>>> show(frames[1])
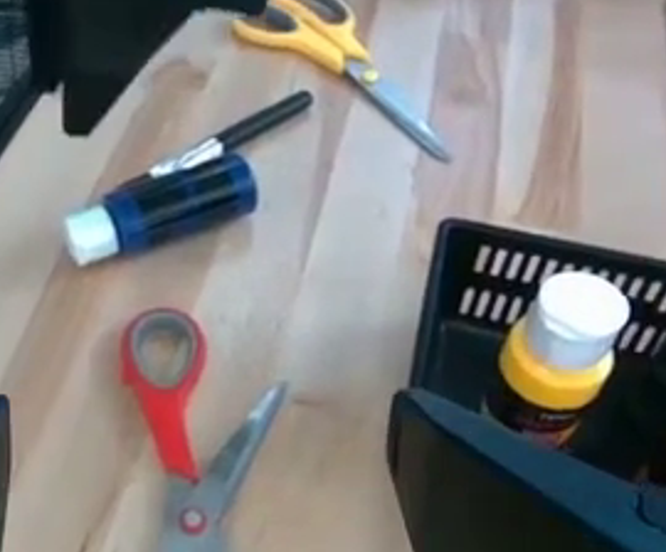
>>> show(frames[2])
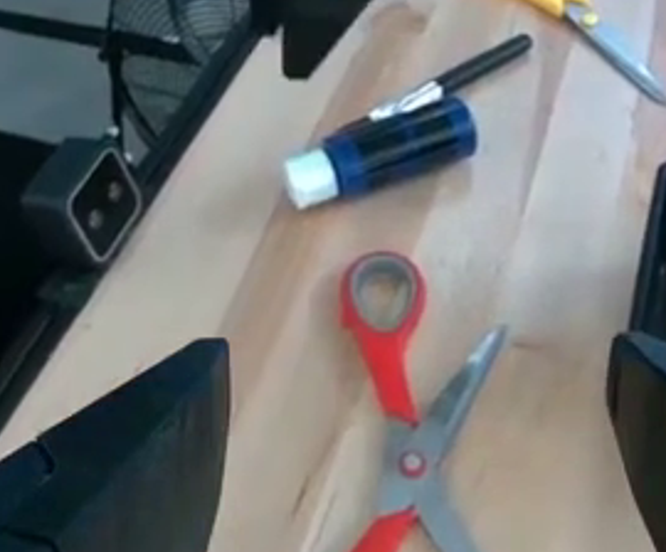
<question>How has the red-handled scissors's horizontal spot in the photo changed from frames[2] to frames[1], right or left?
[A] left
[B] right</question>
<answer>A</answer>
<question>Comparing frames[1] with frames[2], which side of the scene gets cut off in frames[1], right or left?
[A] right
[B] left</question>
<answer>B</answer>
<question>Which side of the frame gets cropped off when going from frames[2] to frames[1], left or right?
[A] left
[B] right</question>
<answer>A</answer>
